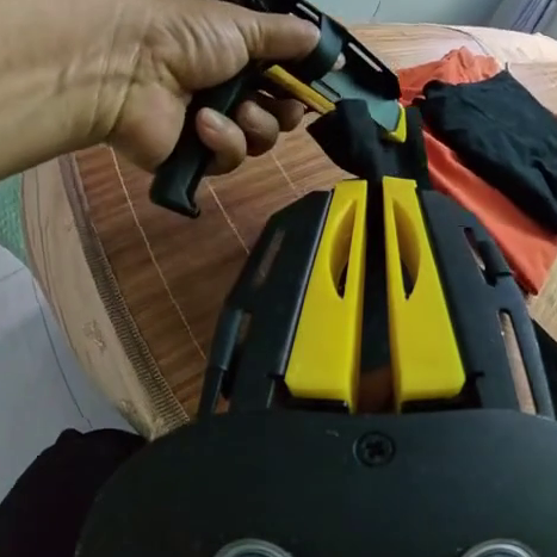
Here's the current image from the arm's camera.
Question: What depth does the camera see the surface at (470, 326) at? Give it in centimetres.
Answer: 6.5

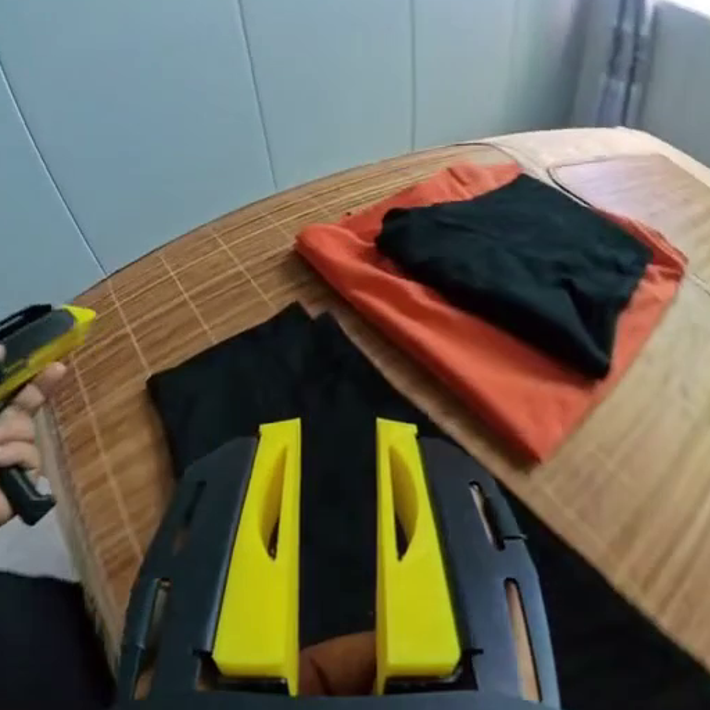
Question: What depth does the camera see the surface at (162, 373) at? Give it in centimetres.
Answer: 34.8

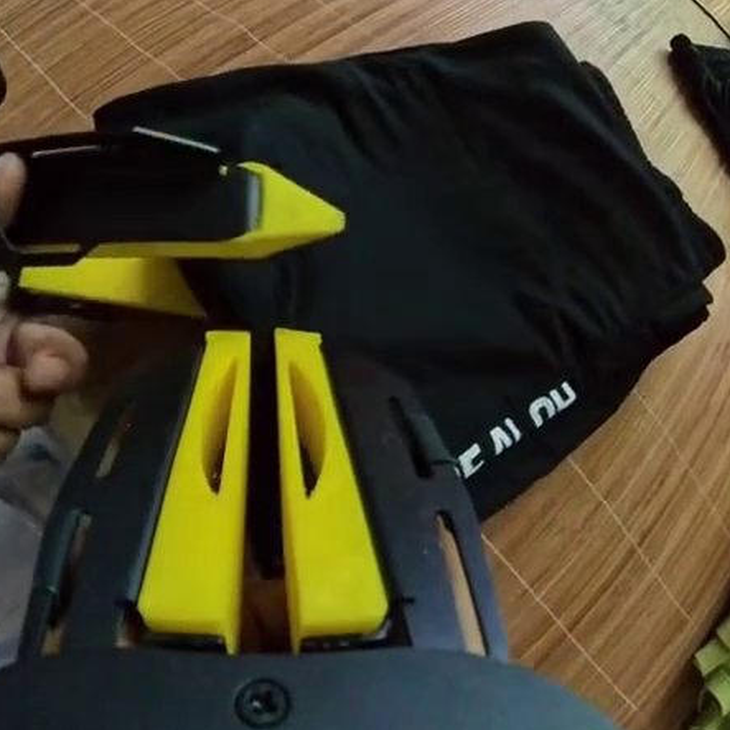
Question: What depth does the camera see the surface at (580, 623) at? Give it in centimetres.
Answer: 26.4

